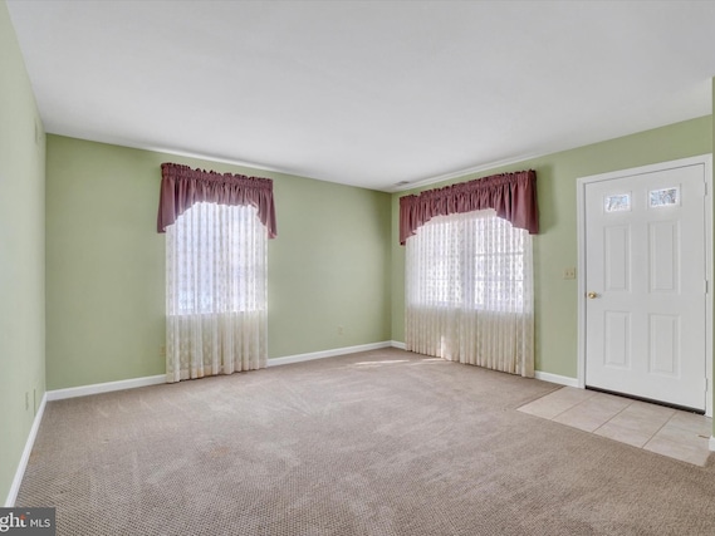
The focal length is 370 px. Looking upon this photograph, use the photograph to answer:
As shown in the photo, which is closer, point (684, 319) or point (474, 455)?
point (474, 455)

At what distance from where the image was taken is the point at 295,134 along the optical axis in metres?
3.71

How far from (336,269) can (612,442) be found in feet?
12.9

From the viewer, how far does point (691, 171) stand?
3230mm

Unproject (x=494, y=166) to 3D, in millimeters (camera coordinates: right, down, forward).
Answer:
(1763, -1305, 4731)

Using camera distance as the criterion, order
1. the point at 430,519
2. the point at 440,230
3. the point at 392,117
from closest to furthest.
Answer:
the point at 430,519 → the point at 392,117 → the point at 440,230

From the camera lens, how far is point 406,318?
19.5ft

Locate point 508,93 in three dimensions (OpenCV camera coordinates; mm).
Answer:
(1148, -1325, 2795)

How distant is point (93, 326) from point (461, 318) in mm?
4304

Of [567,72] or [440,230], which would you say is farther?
[440,230]

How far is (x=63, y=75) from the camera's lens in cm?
267

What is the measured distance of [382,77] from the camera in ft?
8.47

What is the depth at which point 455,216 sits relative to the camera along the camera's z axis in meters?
5.21

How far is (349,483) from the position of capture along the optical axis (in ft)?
7.28

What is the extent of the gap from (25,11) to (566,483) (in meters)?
3.97

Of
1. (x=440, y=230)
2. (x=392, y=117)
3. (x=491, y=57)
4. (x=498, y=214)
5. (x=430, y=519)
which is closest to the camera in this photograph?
(x=430, y=519)

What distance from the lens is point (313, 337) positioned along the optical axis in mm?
5433

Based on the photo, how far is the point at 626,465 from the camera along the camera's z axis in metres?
2.38

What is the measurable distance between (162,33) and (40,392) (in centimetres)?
321

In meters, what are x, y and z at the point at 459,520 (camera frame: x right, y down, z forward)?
(0.52, 1.28, 1.87)

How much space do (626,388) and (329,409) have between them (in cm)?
294

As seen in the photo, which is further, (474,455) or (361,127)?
(361,127)

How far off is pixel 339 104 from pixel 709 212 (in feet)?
10.8
